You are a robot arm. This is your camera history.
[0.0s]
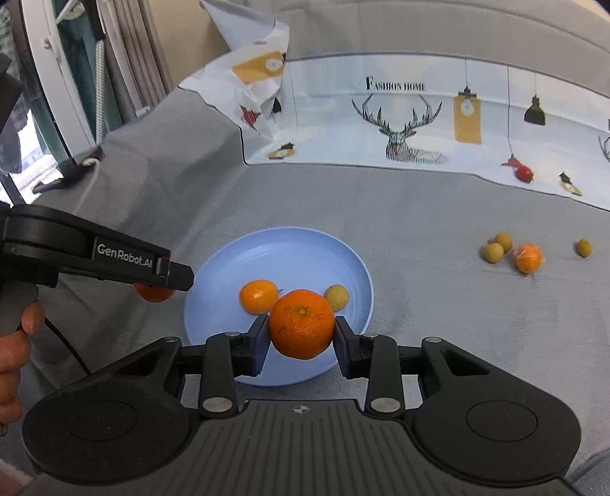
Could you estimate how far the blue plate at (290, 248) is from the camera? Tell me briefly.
About 13.2 inches.
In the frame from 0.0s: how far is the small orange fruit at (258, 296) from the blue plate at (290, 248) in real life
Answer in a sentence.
It comes to 3.3 inches.
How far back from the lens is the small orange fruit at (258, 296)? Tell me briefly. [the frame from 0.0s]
10.7 inches from the camera.
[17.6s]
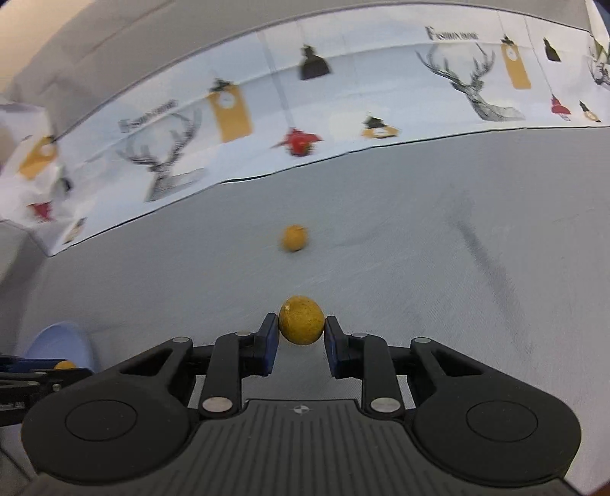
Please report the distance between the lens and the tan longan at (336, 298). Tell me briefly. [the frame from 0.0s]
Roughly 10.7 inches from the viewpoint.
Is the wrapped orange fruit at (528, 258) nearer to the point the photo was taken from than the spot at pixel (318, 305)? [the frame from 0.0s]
Nope.
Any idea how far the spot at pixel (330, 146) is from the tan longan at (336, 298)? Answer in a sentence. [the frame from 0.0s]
The distance is about 14.2 inches.
